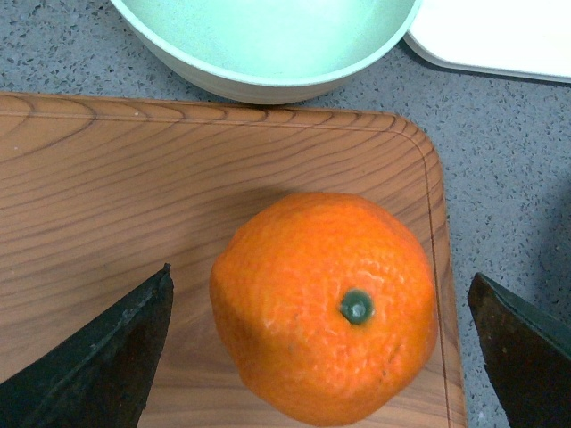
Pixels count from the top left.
[request] If the robot picked up the wooden board located at (118, 187) and carried it to the orange located at (324, 294), would that object end up farther from the camera or closer to it than where it started?
(A) farther
(B) closer
[reply] (B)
[request] Should the wooden board located at (118, 187) go down or up in the frame in order to reach the orange located at (324, 294)?
(A) up
(B) down
[reply] (B)
[request] Find the orange located at (324, 294) in the image. Is the wooden board located at (118, 187) to the right or left of it?
(A) left
(B) right
[reply] (A)
[request] Do you think the orange located at (324, 294) is too wide for the gripper fingers if they open to 30mm?
(A) Yes
(B) No
[reply] (A)
